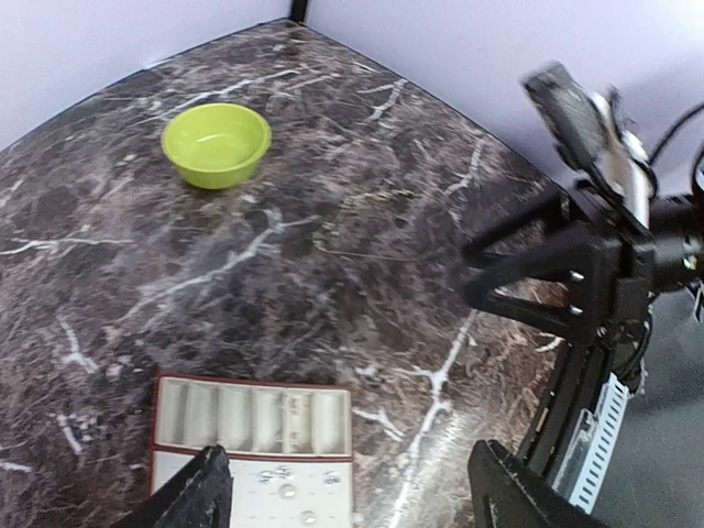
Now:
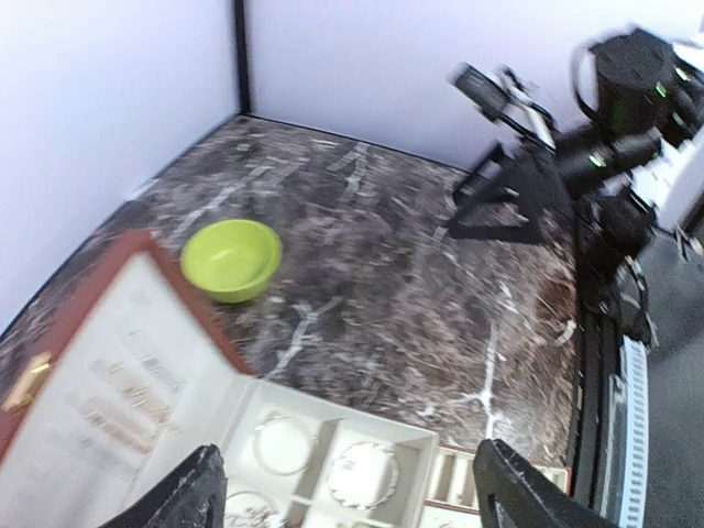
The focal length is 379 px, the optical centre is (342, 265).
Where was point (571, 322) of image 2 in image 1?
[560, 338]
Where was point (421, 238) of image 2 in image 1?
[429, 186]
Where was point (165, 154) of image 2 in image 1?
[198, 36]
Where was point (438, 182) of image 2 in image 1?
[470, 142]
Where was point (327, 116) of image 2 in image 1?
[377, 44]
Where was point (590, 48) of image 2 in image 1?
moved
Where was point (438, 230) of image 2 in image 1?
[451, 187]
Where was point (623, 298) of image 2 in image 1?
[623, 331]
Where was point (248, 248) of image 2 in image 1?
[238, 137]
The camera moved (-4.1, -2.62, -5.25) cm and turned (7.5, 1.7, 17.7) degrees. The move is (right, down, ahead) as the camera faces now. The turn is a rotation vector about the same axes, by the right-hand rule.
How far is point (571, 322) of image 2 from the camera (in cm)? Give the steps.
Match in image 1: (560, 338)
Lens distortion: too large to triangulate
Estimated depth ≈ 44.1 cm
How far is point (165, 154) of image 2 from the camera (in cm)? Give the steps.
Match in image 1: (198, 36)
Lens distortion: too large to triangulate
Estimated depth ≈ 66.6 cm
